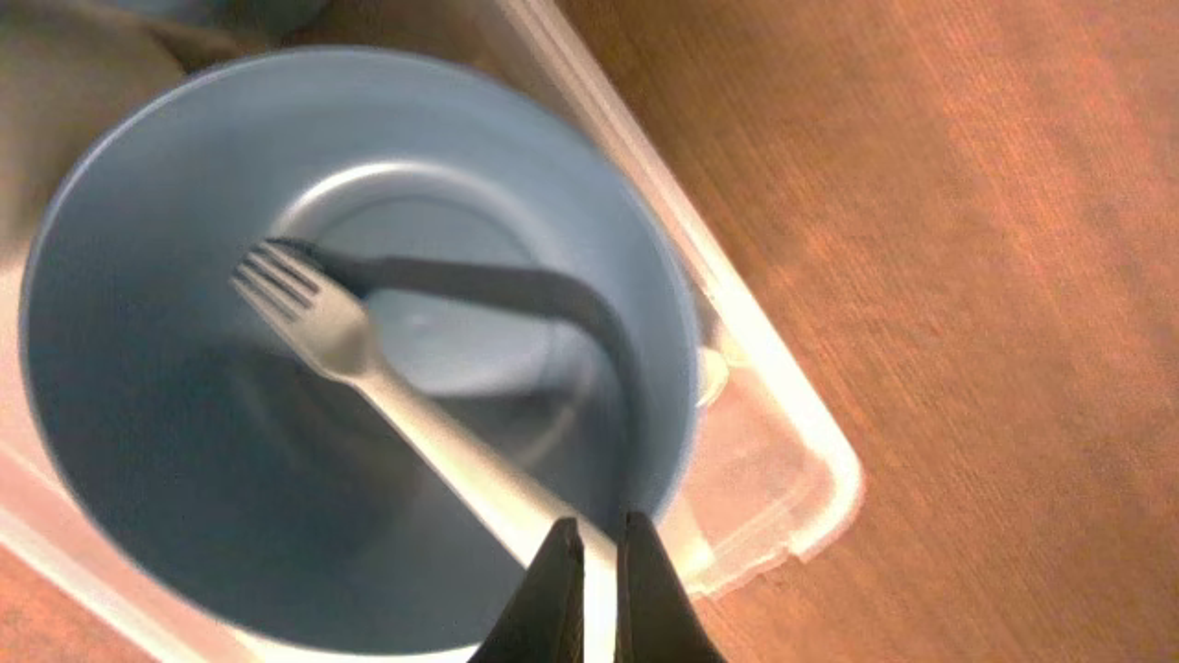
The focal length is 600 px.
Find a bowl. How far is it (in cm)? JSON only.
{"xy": [361, 153], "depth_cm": 18.4}
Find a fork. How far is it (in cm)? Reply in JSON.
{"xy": [304, 304], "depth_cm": 19.7}
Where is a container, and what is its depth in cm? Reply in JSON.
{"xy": [780, 507], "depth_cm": 18.0}
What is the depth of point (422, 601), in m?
0.192
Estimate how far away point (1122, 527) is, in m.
0.303
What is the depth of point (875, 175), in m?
0.244
